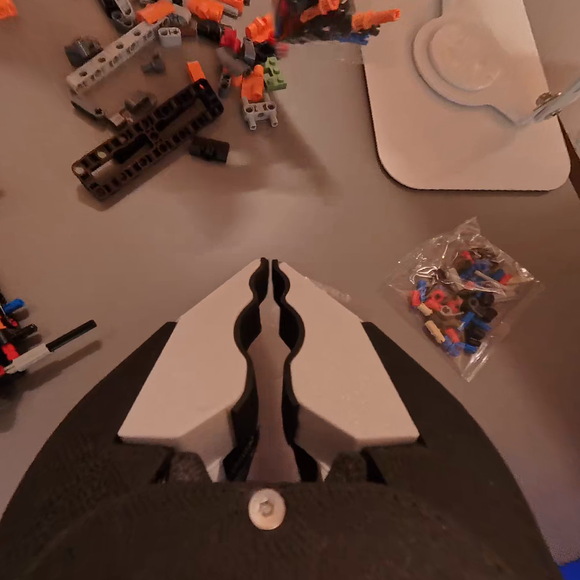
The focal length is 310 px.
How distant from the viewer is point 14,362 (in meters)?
0.145

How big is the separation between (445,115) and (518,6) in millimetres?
155

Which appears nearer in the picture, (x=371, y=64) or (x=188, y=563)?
(x=188, y=563)

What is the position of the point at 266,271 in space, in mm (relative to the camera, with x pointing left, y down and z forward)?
(10, -7, 127)

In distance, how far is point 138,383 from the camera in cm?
7.2

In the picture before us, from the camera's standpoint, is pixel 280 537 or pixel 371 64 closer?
pixel 280 537

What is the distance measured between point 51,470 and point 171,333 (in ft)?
0.133

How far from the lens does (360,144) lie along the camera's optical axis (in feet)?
0.784

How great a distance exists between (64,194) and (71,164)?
2.1 centimetres

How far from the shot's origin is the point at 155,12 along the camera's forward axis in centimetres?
21.6

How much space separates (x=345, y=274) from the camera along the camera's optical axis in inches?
8.38

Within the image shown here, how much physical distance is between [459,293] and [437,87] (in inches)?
6.49

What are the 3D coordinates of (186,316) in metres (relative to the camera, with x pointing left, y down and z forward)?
(0.032, 0.008, 0.095)

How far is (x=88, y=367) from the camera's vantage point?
0.546ft

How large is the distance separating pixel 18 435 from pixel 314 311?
6.76 inches

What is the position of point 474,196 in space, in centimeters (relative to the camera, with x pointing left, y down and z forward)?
(-14.0, -7.1, 25.0)

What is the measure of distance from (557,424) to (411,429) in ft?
0.740

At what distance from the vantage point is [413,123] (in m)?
0.250

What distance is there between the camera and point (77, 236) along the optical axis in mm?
180

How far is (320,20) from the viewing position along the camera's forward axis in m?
0.144
